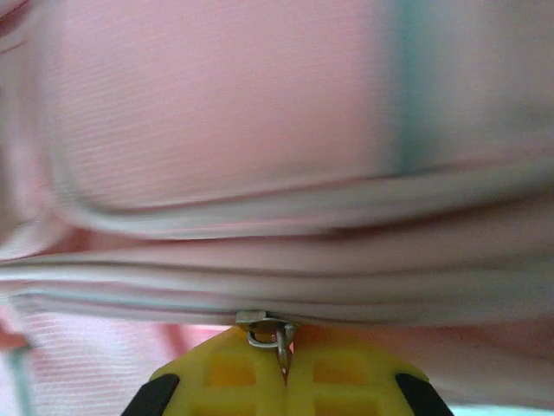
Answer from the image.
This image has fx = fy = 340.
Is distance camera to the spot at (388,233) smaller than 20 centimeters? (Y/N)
Y
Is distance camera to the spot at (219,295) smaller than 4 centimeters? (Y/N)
N
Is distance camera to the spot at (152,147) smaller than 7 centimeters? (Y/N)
N
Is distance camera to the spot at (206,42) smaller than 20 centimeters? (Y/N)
Y
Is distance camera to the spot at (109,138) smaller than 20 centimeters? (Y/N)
Y
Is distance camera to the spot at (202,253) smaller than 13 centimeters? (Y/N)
Y
